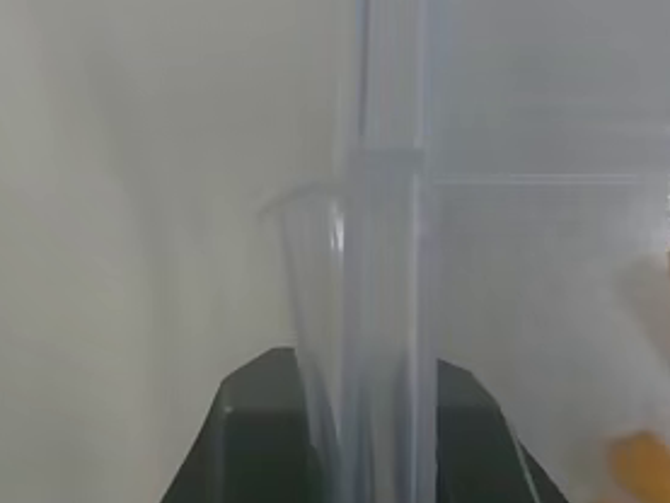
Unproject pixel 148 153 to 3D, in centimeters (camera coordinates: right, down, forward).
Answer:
(-3.2, -1.7, 16.2)

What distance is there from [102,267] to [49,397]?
23mm

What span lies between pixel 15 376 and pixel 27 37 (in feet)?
0.20

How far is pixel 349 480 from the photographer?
0.08 m

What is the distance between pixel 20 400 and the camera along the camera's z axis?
0.474 feet

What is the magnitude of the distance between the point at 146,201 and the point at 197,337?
0.03 meters

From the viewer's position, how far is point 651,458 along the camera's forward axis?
0.13 metres

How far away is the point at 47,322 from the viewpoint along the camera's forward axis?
15.0 cm

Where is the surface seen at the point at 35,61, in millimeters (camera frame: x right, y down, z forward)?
(-52, -33, 165)

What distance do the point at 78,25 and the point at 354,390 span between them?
112 mm

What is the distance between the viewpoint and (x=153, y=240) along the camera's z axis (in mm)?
157

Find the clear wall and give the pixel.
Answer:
(668, 192)

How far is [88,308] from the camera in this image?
5.96 inches

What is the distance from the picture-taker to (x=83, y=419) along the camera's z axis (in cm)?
14.5

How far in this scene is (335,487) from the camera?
7.5cm
